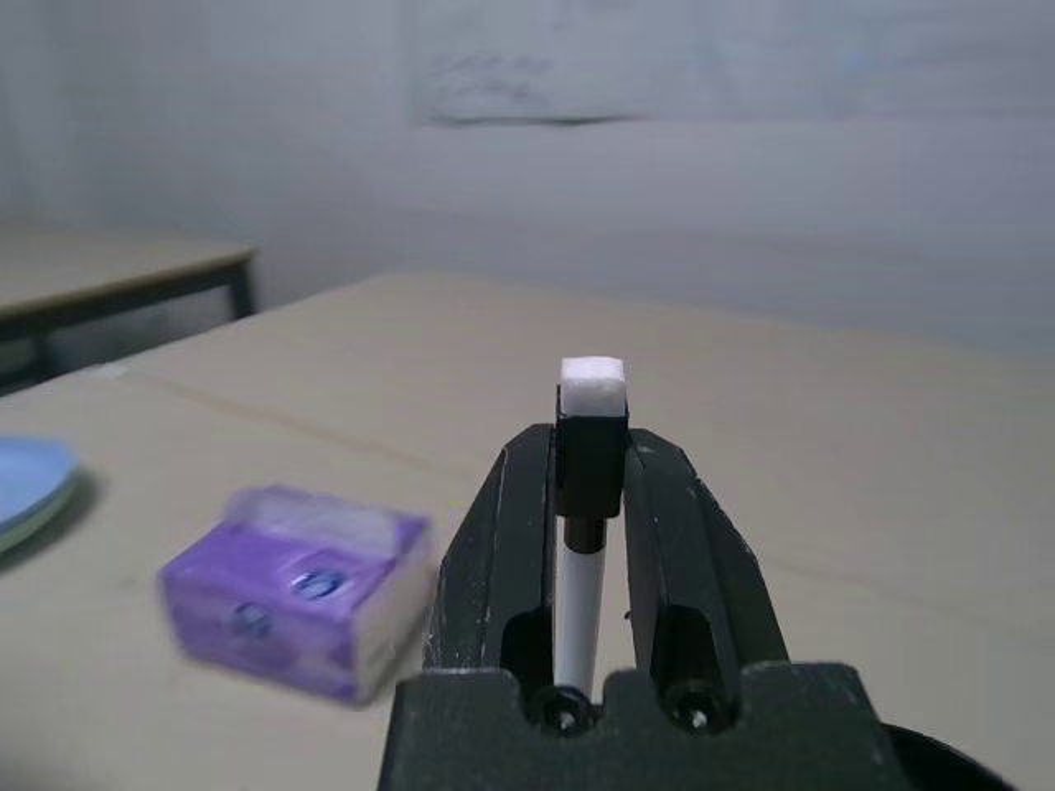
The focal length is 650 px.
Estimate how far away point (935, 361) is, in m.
0.789
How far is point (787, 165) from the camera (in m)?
1.101
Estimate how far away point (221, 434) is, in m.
0.651
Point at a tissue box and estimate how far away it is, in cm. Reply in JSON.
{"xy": [305, 589], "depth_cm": 33.2}
